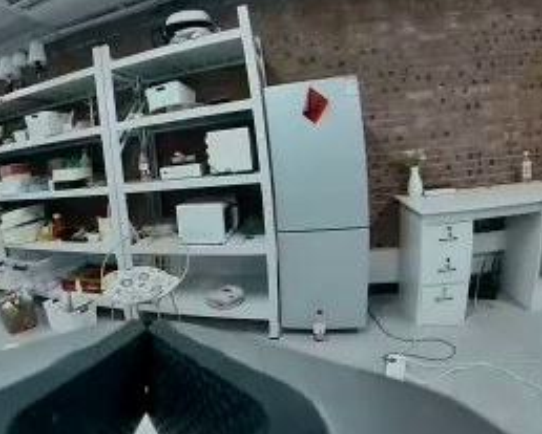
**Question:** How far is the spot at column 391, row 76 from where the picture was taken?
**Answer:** About 2.28 metres.

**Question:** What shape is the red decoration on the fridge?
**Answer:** Diamond

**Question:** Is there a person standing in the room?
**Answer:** No, there is no person in view.

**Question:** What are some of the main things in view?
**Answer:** Shelves, fridge, desk, chair, vase, bottles

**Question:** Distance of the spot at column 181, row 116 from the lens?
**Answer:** About 1.78 metres.

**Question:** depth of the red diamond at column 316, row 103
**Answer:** About 1.76 metres.

